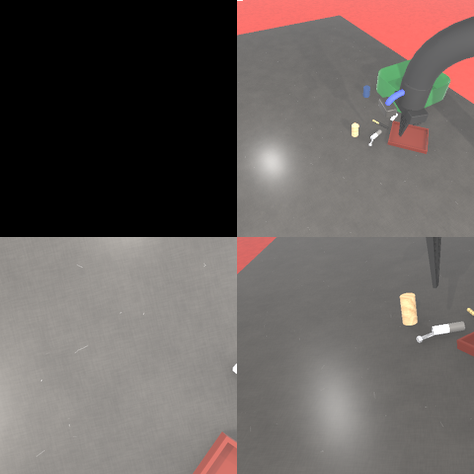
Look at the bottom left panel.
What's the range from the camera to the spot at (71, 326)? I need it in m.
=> Roughly 0.255 m.
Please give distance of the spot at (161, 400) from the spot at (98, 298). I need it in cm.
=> Close to 11.6 cm.
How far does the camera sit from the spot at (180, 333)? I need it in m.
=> Looks like 0.243 m.
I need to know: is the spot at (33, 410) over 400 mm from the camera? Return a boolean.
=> False
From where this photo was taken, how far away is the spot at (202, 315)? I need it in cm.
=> Somewhere near 24.1 cm.
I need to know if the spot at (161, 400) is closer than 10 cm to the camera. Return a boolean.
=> False
